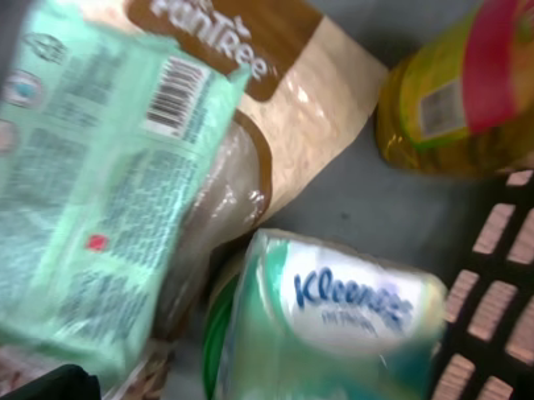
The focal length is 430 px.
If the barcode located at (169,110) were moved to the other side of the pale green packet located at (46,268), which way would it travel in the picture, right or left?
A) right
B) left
B) left
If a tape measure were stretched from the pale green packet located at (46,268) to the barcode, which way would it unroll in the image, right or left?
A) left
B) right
B) right
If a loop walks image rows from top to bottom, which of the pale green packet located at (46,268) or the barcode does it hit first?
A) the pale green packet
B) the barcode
B) the barcode
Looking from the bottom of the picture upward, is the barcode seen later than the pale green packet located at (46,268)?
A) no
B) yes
B) yes
